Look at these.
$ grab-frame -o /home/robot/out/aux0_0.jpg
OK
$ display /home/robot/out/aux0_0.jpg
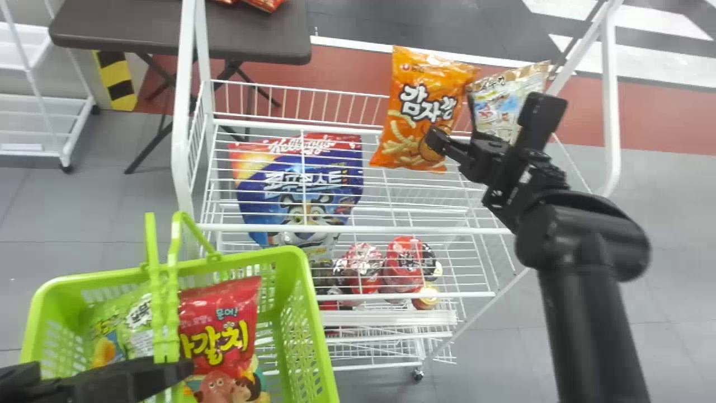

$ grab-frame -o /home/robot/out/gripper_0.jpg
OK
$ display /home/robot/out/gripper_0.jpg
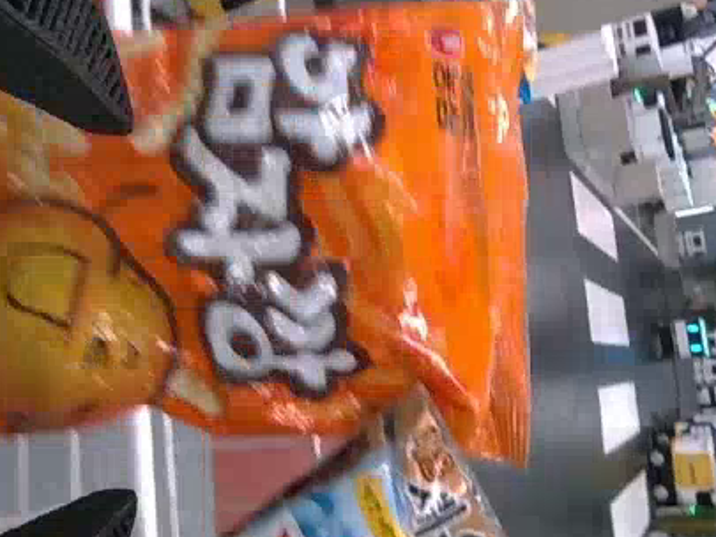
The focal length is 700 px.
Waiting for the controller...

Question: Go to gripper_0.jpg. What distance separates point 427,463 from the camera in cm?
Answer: 21.5

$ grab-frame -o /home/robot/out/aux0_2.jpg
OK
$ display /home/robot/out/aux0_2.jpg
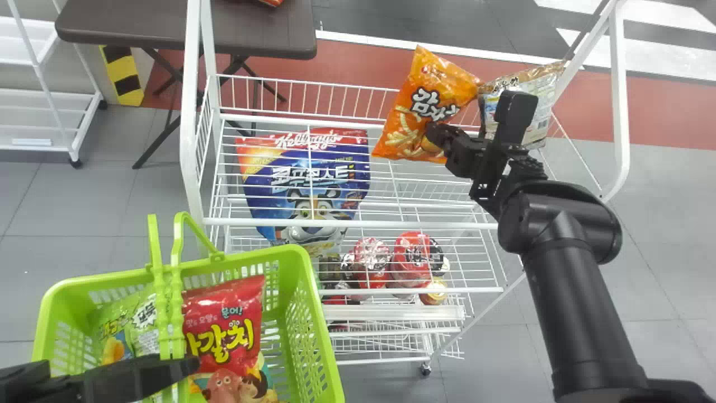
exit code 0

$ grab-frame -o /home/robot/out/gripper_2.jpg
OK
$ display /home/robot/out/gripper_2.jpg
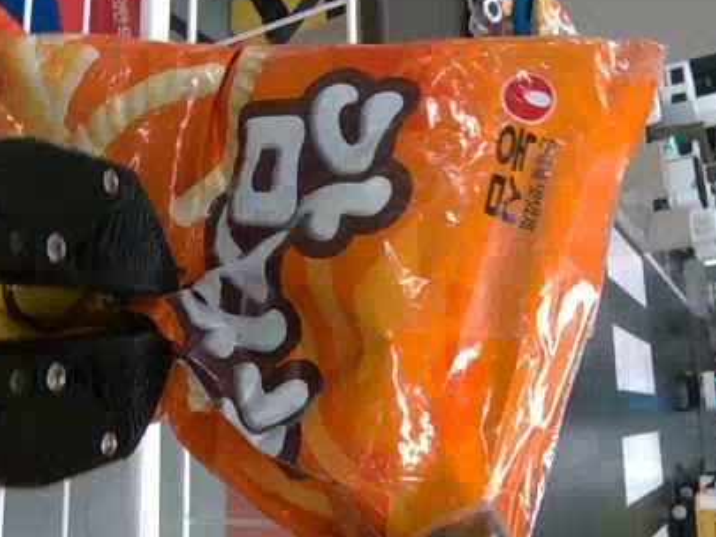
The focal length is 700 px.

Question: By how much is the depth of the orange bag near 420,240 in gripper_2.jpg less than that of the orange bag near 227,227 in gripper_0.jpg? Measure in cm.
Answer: 8.0

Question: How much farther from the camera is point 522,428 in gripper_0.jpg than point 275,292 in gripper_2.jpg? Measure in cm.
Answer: 7.8

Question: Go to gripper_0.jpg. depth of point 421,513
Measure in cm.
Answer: 21.1

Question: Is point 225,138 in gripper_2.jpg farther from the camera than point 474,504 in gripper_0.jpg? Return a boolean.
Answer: False

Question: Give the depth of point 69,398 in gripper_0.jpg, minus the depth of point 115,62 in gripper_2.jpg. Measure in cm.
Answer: 6.1

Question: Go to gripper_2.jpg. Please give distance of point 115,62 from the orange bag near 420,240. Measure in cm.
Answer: 8.5

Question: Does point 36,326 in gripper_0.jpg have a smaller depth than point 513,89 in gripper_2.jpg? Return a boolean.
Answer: False

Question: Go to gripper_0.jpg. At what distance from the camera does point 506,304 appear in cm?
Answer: 23.5

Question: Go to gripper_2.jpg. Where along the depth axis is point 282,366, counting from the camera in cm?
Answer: 15.4

